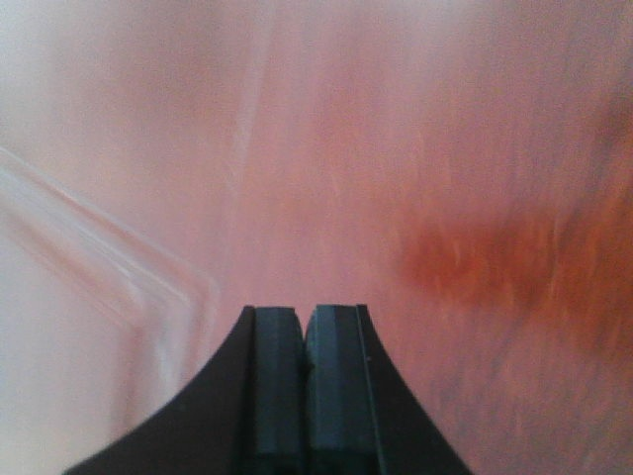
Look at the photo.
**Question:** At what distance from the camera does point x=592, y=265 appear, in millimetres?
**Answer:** 110

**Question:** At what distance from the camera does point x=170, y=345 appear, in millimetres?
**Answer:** 218

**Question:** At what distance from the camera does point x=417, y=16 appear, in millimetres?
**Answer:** 127

